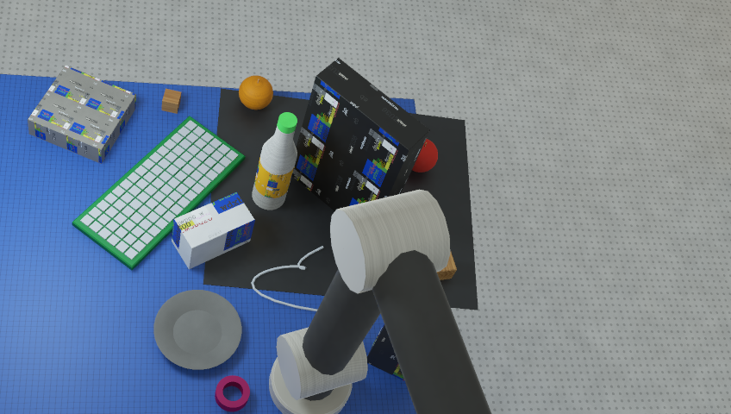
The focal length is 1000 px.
* **deeper object, the block at pixel (171, 101) vs point (78, 400):** The block at pixel (171, 101)
* **the bottle at pixel (276, 165) range from camera:** 1.65 meters
* **measured depth of point (402, 145):** 1.55 meters
* **which farther point (280, 400) vs point (439, 98):** Point (439, 98)
* **the keyboard at pixel (159, 192) camera distance:** 1.72 meters
* **depth to point (206, 158):** 1.78 meters
* **camera depth of point (270, 370):** 1.62 meters
